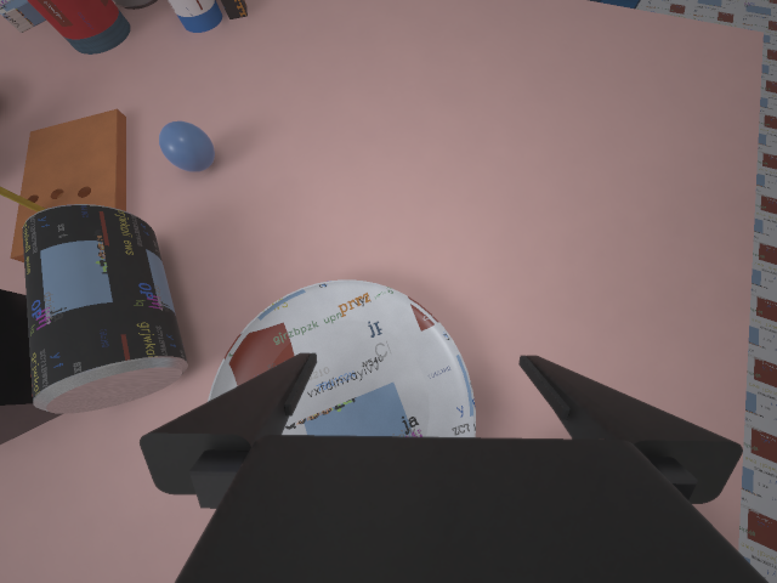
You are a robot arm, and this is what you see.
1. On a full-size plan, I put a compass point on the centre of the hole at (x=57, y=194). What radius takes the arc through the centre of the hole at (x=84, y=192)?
1 inch
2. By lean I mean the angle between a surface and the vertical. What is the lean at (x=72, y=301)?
72°
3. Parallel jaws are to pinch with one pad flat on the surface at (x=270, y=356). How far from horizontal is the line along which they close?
77°
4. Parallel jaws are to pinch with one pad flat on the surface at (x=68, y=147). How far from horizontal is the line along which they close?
90°
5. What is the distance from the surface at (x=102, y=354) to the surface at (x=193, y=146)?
7 inches
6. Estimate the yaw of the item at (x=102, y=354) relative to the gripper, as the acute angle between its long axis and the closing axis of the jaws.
62°
